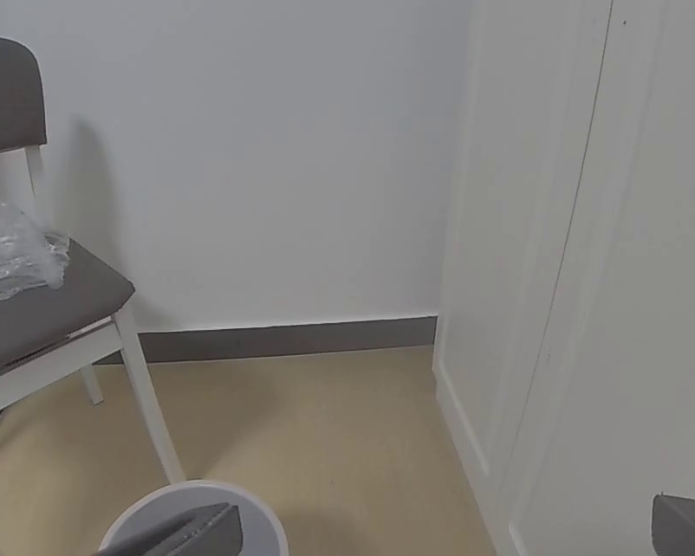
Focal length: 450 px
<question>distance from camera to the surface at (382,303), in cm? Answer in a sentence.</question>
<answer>The distance from the camera to the surface at (382,303) is 113.4 cm.</answer>
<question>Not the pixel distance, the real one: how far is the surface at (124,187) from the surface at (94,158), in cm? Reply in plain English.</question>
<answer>Straight-line distance, the surface at (124,187) to the surface at (94,158): 8.9 cm.</answer>
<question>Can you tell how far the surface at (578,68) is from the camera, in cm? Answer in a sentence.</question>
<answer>Along the camera's viewing axis, the surface at (578,68) is 37.1 cm out.</answer>
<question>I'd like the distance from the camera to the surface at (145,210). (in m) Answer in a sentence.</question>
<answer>The surface at (145,210) lies at roughly 0.969 m from the camera.</answer>
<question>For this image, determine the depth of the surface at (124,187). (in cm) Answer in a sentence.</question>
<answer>The surface at (124,187) appears at a camera distance of 94.1 cm.</answer>
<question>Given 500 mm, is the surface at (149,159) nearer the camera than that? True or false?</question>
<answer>False</answer>
